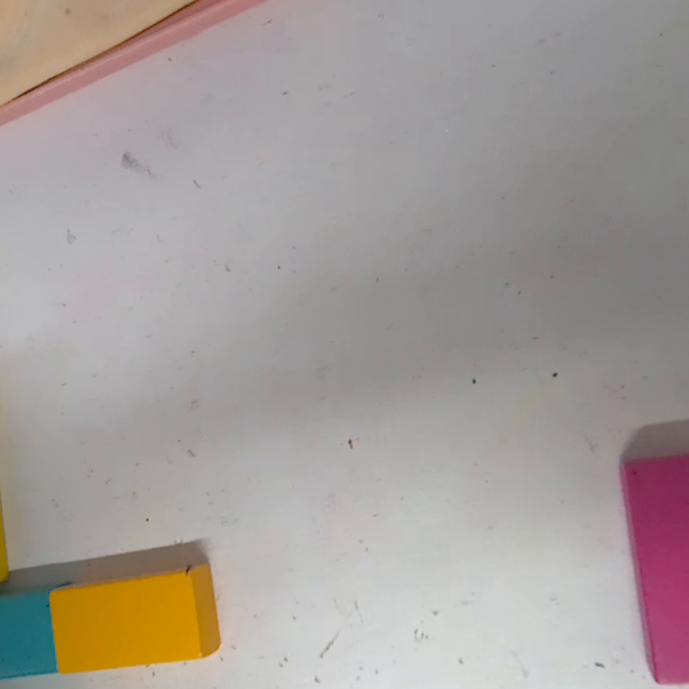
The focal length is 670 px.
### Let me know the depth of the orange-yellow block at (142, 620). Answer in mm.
235

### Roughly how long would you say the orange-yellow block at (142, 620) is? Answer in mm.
62

